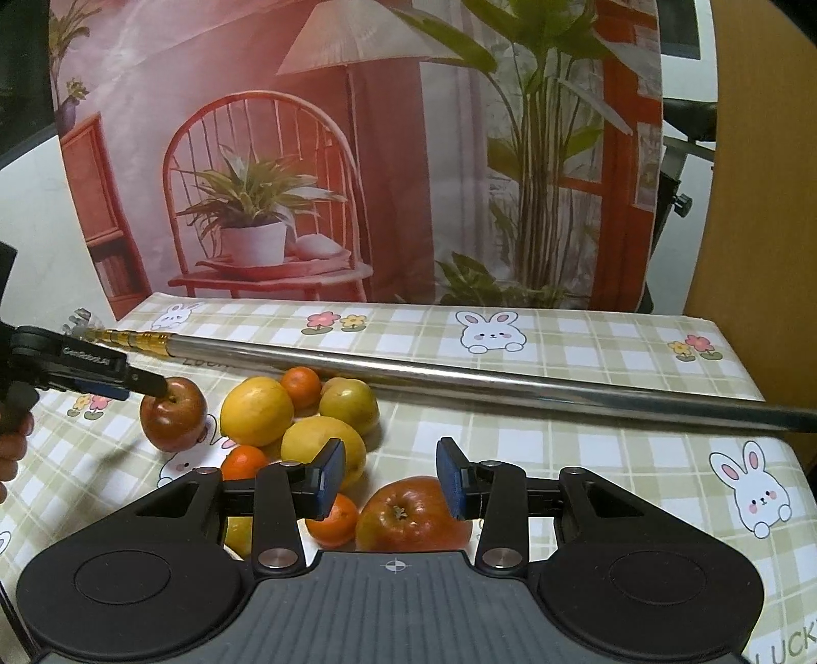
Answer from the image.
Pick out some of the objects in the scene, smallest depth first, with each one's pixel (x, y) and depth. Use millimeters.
1. red apple: [411, 514]; 190 mm
2. yellow fruit: [303, 441]; 248 mm
3. red apple: [174, 422]; 273 mm
4. yellow fruit: [259, 410]; 285 mm
5. yellow fruit: [352, 402]; 288 mm
6. metal pole: [398, 377]; 333 mm

